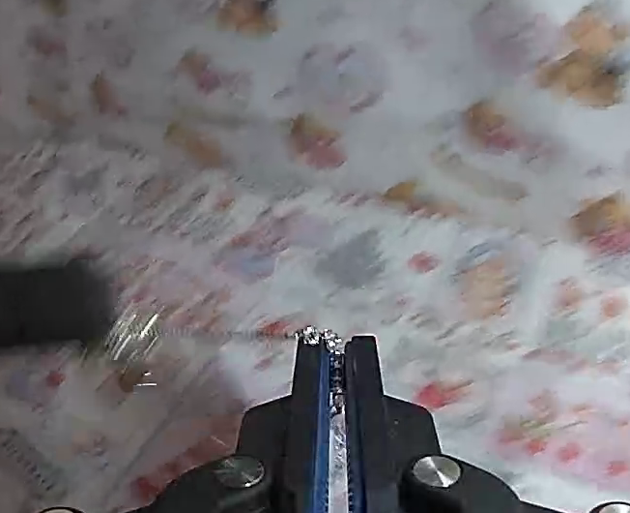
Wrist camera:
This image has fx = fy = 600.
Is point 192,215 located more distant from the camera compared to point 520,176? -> yes
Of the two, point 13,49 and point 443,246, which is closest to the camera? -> point 443,246
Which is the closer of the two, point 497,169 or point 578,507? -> point 578,507
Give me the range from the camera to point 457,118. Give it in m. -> 0.211
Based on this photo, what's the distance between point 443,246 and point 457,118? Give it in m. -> 0.053
